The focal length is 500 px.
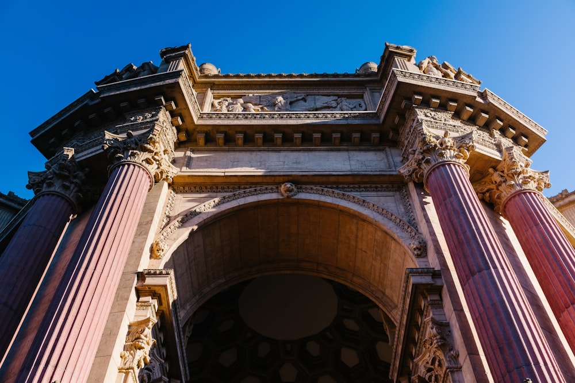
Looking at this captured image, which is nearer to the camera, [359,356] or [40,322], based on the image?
[40,322]

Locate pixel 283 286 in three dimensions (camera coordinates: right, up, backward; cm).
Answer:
(-24, -603, -3186)

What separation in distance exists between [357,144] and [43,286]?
11856 millimetres

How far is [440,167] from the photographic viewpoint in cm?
1537

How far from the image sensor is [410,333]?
14.5m

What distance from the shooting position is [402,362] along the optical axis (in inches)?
588

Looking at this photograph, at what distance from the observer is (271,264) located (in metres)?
19.7

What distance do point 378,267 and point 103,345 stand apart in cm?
955

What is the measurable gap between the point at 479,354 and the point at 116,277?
887cm

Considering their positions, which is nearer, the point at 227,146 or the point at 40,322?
the point at 40,322

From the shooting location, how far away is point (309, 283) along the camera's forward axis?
105 feet

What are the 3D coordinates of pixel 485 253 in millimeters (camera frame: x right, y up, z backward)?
(4847, -1519, -12266)

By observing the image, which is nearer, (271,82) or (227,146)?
(227,146)

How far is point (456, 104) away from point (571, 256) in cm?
715

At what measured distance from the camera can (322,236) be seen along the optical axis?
18500mm

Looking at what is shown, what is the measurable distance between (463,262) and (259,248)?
8.52m

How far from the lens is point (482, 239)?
1268 centimetres

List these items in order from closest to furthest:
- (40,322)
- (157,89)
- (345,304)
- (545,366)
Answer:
(545,366), (40,322), (157,89), (345,304)

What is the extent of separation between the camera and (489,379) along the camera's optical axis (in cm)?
1120

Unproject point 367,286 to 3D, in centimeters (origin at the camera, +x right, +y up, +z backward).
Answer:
(298, -352, -1859)

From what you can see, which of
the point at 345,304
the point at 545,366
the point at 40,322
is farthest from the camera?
the point at 345,304

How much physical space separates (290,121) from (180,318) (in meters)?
8.37

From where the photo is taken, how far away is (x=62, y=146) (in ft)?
64.3
